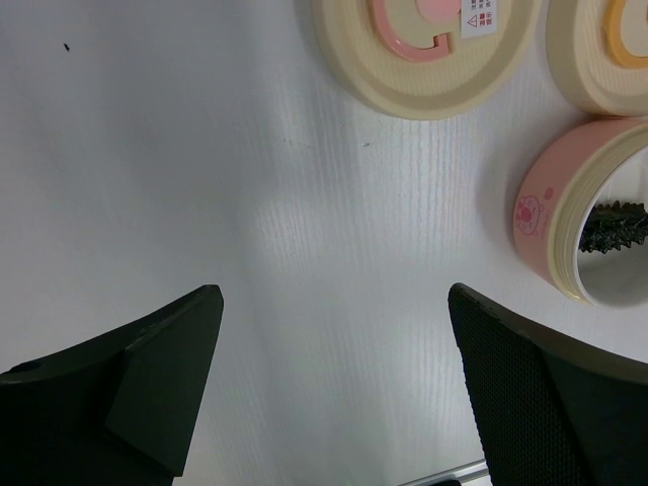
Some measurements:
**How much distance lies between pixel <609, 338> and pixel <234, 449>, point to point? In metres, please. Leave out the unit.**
0.321

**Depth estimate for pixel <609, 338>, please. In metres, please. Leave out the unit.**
0.336

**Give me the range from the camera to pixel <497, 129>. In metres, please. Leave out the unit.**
0.239

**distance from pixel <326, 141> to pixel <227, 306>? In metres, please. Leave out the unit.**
0.115

